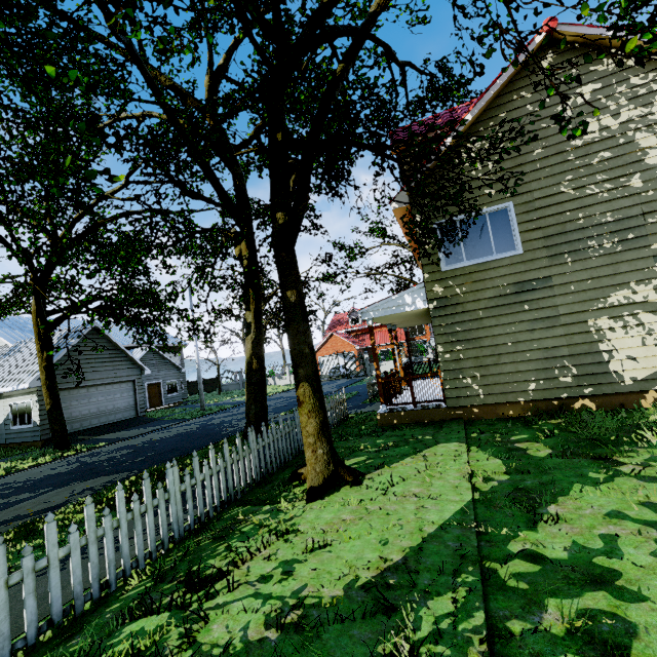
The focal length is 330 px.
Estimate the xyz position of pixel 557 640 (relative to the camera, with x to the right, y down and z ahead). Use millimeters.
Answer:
(1596, 2167, 2285)

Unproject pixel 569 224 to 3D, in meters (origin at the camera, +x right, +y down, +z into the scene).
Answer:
(5.94, -2.57, 8.10)

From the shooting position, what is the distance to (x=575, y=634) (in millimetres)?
2305

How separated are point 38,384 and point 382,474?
62.5 ft

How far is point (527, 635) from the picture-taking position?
7.72 ft

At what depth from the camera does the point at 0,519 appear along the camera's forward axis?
23.5ft

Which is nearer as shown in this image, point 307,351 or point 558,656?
point 558,656

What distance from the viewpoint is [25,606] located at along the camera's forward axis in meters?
3.05

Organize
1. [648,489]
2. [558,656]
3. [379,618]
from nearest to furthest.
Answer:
[558,656], [379,618], [648,489]

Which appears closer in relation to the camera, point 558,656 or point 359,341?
point 558,656

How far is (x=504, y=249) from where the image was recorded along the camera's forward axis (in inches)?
340

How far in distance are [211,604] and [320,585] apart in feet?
3.50

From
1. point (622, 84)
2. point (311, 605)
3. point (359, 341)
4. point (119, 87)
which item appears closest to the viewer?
point (311, 605)

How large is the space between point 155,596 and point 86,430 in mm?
19053

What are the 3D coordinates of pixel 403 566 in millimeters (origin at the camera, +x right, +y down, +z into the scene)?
(749, 2358, 3260)

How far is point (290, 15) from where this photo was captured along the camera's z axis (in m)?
8.25

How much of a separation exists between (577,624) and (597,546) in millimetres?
1133

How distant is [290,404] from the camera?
1983 centimetres

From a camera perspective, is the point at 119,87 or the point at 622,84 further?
the point at 119,87

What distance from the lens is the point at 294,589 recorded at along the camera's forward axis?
3186 mm

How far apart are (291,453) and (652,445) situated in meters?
6.68

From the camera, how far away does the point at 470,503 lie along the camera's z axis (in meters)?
4.27

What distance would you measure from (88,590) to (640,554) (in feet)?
19.0
